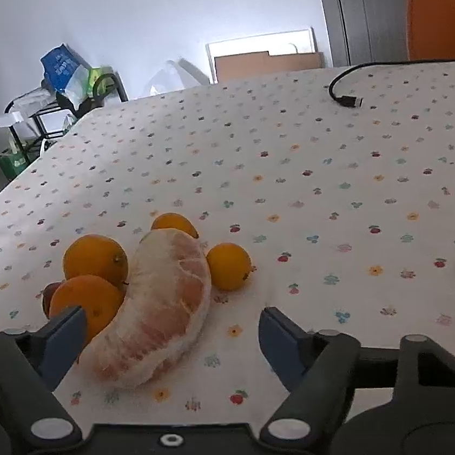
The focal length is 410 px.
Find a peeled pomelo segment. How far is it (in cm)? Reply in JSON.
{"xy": [158, 321], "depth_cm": 18.3}
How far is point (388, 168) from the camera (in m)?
0.254
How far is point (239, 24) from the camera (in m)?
1.533
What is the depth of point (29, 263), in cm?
29.8
